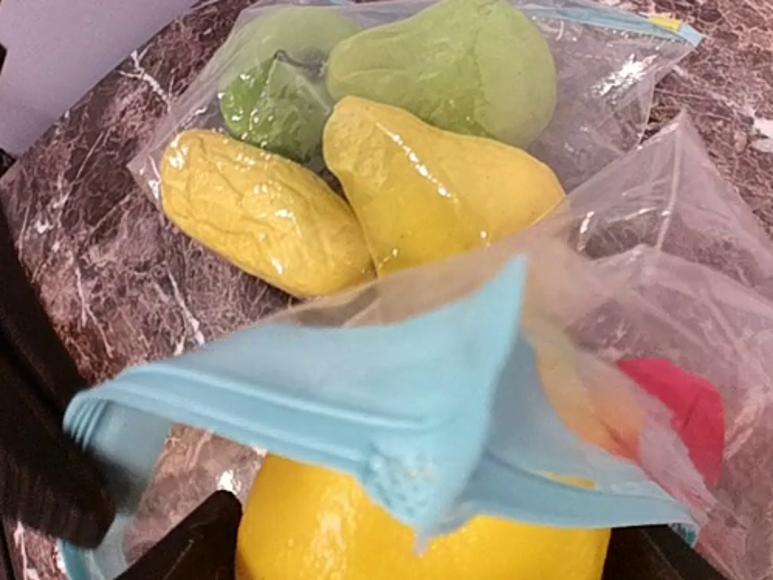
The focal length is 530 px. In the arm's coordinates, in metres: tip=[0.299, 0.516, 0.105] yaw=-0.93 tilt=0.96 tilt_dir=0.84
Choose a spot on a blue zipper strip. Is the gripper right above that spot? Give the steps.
Blue zipper strip: at (360, 393)
Where the gripper would land: (424, 525)
Error right in the image ≈ 0.006 m (measured in the arm's xy plane; from this camera angle, the point appears left of the landing spot)
Error up in the image ≈ 0.016 m
Image right, in the arm's axes = (cos(yaw), sin(yaw)) = (cos(-0.93), sin(-0.93)) = (0.598, -0.802)
Image up, in the arm's axes = (-sin(yaw), cos(yaw)) = (0.802, 0.598)
Move = error right × image right + error up × image up = 0.006 × (0.598, -0.802) + 0.016 × (0.802, 0.598) = (0.016, 0.005) m
Target = tip + move = (0.299, 0.516) + (0.016, 0.005) = (0.315, 0.521) m
Length of the move = √(0.016² + 0.005²) = 0.017 m
Lined up (within 0.02 m)? 0.017 < 0.02, so yes
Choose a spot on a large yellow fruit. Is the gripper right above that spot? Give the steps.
Large yellow fruit: at (422, 566)
Where the gripper would land: (424, 525)
Error right in the image ≈ 0.009 m
Error up in the image ≈ -0.005 m
Image right, in the arm's axes = (cos(yaw), sin(yaw)) = (cos(-0.93), sin(-0.93)) = (0.598, -0.802)
Image up, in the arm's axes = (-sin(yaw), cos(yaw)) = (0.802, 0.598)
Move = error right × image right + error up × image up = 0.009 × (0.598, -0.802) + (-0.005) × (0.802, 0.598) = (0.001, -0.010) m
Target = tip + move = (0.299, 0.516) + (0.001, -0.010) = (0.300, 0.506) m
Length of the move = √(0.001² + (-0.010)²) = 0.010 m
Lined up (within 0.02 m)? 0.010 < 0.02, so yes
